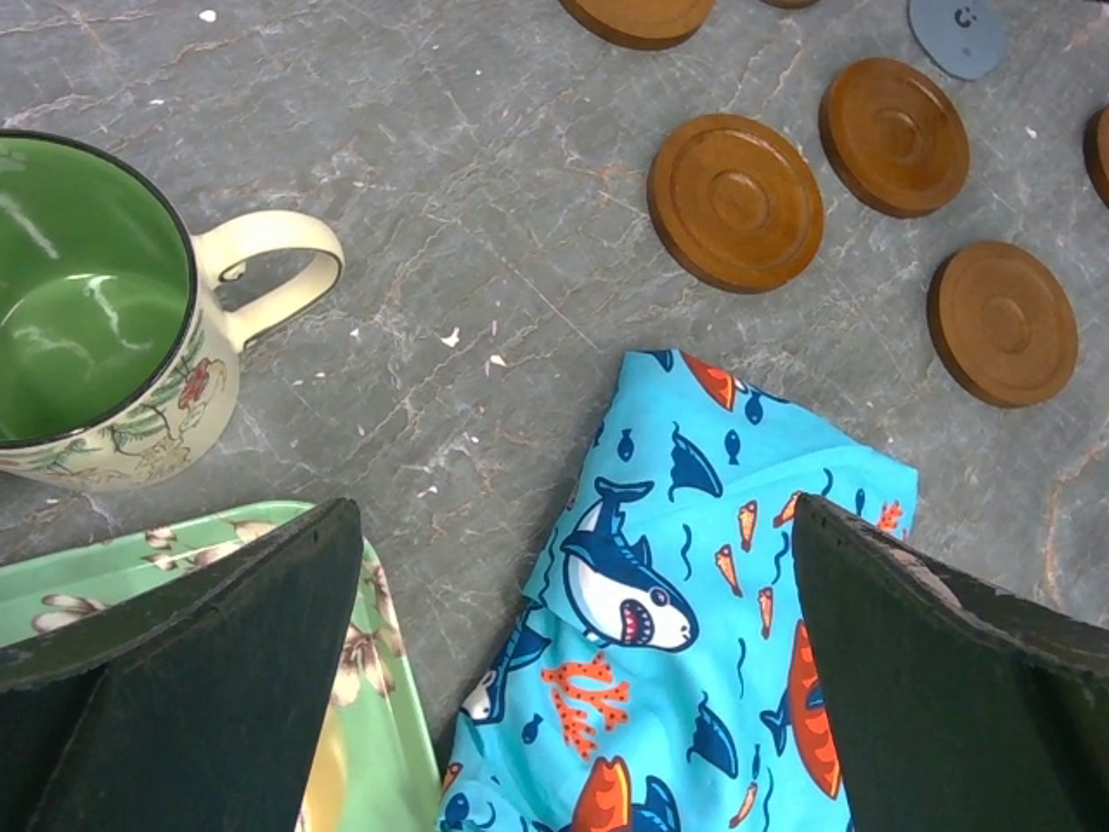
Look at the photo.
Find the distance between the orange-brown ringed coaster @ <735, 207> and the blue fish-print cloth @ <643, 727>. Use centimeters. Digits only. Answer: 28.5
I'd like the distance from the camera to the orange-brown ringed coaster @ <735, 207>. Use centimeters. Digits only. Answer: 43.3
Tell me the width of the orange-brown ringed coaster @ <735, 207> in the real world. Use centimeters. Digits only. Answer: 10.7
How far is the ringed brown wooden coaster @ <1000, 316> located from the green-lined mug @ <42, 342> (centimeters)? Digits only. Answer: 52.1
Which sits further from the lens, the ringed brown wooden coaster @ <1000, 316> or the blue fish-print cloth @ <643, 727>? Answer: ringed brown wooden coaster
